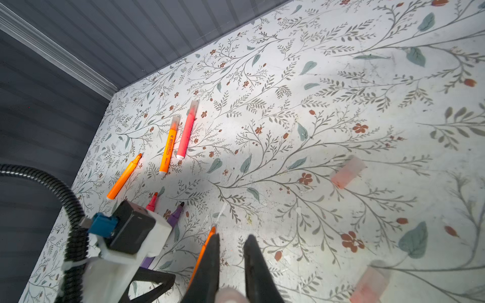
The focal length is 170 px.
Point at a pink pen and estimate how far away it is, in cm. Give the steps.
Location: (189, 122)
Endpoints: (179, 159), (194, 100)
Apparent size = √((194 - 179)² + (159 - 100)²) = 61 px
Actual size ≈ 13.3 cm
Depth = focal length × actual size / apparent size = 170 × 13.3 / 61 = 37.1 cm
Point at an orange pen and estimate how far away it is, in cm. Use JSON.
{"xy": [117, 187], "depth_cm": 39.8}
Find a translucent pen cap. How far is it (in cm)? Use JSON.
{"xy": [174, 126], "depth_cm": 39.1}
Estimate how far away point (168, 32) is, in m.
0.519
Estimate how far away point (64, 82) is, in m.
0.607
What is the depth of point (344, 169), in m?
0.199
